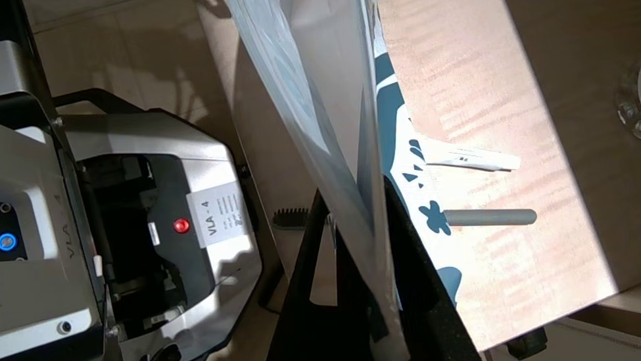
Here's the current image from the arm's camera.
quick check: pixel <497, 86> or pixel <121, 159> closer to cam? Pixel <497, 86>
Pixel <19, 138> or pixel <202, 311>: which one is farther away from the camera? Pixel <202, 311>
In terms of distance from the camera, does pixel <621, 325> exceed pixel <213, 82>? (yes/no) No
